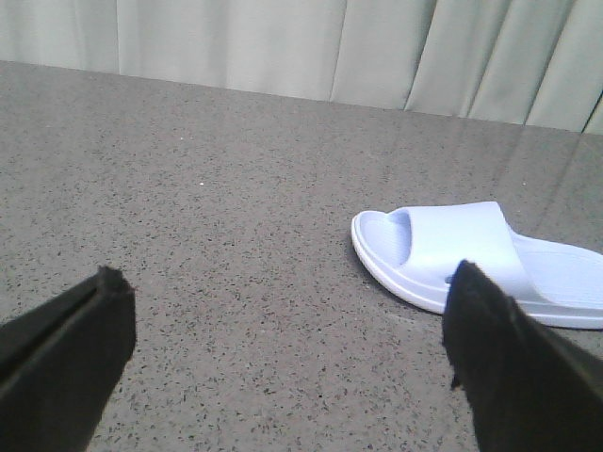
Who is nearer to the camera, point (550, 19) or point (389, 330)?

point (389, 330)

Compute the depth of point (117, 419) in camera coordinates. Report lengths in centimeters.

26.1 cm

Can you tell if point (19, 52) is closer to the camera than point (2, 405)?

no

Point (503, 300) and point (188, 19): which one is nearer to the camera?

point (503, 300)

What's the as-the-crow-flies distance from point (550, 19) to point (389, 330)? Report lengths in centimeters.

54.5 cm

